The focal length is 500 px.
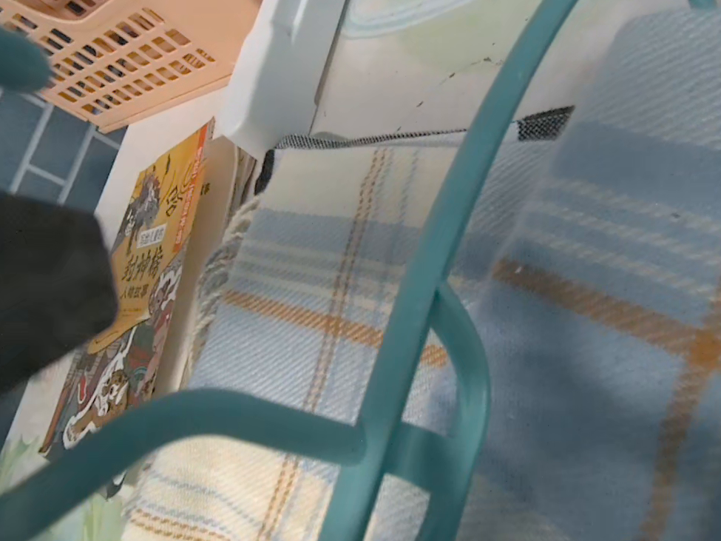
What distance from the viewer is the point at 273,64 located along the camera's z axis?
12.47 inches

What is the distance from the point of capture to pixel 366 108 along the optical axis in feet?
1.005

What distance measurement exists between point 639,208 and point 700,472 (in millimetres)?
61

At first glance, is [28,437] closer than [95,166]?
Yes

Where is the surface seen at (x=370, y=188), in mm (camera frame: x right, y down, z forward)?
(7, -35, 237)

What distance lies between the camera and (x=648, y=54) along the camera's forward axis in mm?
127

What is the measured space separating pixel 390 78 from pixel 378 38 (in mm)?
36

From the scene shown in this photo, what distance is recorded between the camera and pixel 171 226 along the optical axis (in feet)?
1.220

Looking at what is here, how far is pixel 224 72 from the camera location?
0.421 m

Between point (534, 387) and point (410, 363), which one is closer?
point (410, 363)

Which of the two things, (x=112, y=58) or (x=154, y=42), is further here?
(x=112, y=58)

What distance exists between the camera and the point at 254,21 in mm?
359

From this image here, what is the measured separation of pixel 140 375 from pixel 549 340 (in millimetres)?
284

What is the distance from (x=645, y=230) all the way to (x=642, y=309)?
0.020 metres

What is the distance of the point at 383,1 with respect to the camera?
0.329 m

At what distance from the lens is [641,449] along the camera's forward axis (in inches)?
4.16

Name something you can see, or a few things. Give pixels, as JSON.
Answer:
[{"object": "hanger bar", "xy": [451, 192]}]

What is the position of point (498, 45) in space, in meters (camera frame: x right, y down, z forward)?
(0.073, -0.108, 0.252)
